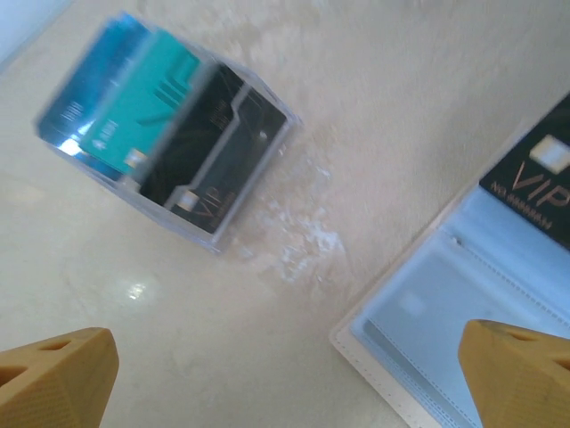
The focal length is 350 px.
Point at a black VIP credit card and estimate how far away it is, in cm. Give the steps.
Position in the image: (205, 205)
Edges: (191, 223), (270, 103)
Apparent size = sqrt((270 - 191)^2 + (223 - 103)^2) = 144 px
True size ≈ 8.9 cm
Distance = focal length * true size / apparent size = 350 * 8.9 / 144 = 21.6 cm
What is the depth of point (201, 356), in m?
0.211
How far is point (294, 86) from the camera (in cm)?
24.6
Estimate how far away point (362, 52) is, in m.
0.236
